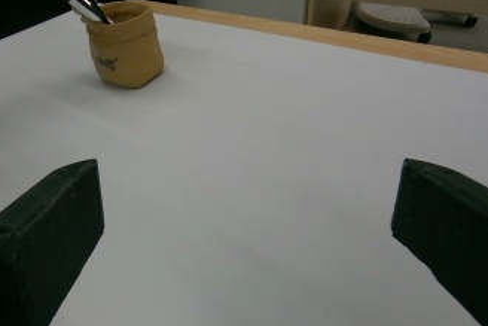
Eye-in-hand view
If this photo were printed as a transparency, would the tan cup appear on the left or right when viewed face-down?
Right
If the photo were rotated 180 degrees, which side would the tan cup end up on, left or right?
Right
